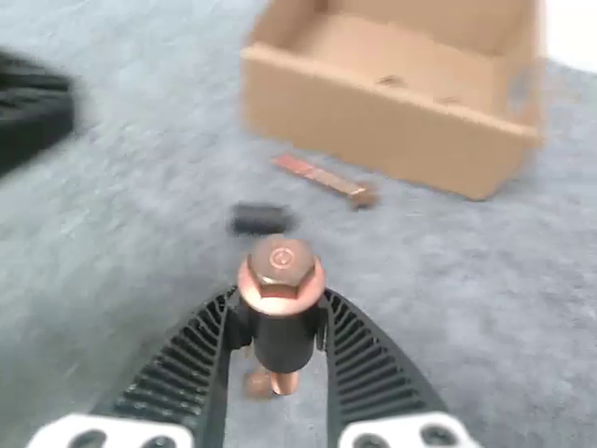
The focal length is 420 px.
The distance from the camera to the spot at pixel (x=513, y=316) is 25.9 cm.
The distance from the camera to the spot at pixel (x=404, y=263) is 27.0 cm.
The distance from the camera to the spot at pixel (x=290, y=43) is 36.6 cm.
